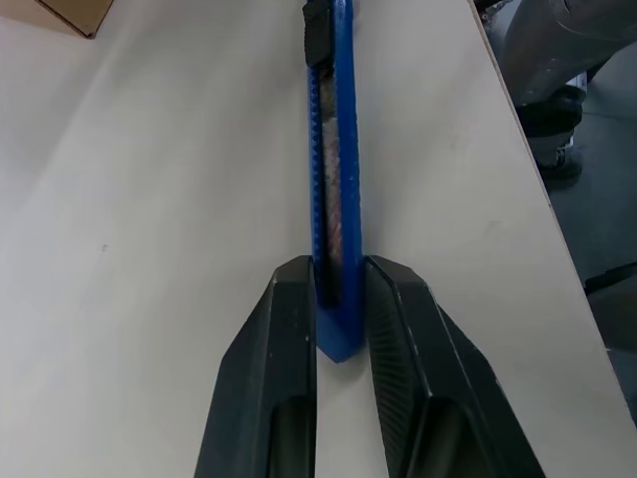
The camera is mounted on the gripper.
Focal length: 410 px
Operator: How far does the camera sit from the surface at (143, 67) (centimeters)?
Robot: 14.5 cm
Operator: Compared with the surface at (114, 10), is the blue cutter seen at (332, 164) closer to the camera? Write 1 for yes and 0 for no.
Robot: 1
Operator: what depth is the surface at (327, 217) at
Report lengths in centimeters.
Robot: 10.1 cm
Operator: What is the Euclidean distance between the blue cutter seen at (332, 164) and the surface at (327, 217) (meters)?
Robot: 0.013 m
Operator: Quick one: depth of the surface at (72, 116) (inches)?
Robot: 6.1 in
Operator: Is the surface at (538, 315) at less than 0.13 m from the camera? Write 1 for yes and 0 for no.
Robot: 1
